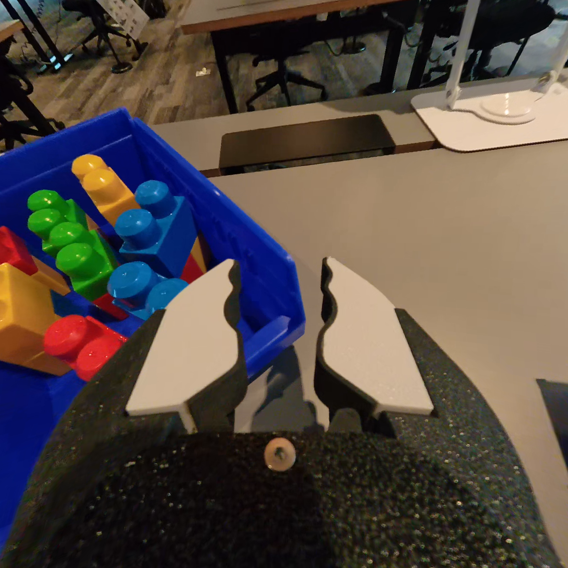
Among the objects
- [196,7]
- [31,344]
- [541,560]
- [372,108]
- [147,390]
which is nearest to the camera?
[541,560]

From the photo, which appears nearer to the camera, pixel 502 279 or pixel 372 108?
pixel 502 279

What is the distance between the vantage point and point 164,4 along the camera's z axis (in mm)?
4352

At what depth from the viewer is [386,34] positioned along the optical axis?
2.75m

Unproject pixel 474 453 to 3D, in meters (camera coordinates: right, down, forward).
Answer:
(0.041, 0.036, 0.055)

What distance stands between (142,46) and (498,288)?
4.81 m

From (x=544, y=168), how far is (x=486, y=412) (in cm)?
39.9

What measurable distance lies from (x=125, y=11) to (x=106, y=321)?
4.20 m

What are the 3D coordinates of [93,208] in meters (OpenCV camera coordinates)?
(-0.224, -0.089, 0.296)

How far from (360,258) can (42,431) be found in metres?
0.30

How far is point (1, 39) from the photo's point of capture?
55.27 inches

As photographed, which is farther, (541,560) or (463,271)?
(463,271)

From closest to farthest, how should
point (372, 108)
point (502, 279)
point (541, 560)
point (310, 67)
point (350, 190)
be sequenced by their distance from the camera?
point (541, 560) → point (502, 279) → point (350, 190) → point (372, 108) → point (310, 67)

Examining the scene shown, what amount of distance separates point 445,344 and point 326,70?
3.04m

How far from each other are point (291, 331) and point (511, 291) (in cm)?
20.9

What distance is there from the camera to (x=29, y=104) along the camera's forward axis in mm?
1639

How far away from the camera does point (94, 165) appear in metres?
0.22

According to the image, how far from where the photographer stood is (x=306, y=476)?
0.154 ft

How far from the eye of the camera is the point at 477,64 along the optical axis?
1.67 meters

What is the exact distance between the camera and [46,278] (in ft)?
0.79

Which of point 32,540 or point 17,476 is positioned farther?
point 17,476

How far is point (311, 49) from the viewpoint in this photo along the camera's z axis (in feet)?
8.99

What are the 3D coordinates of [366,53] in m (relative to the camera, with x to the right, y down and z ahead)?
(0.829, -2.318, 2.538)
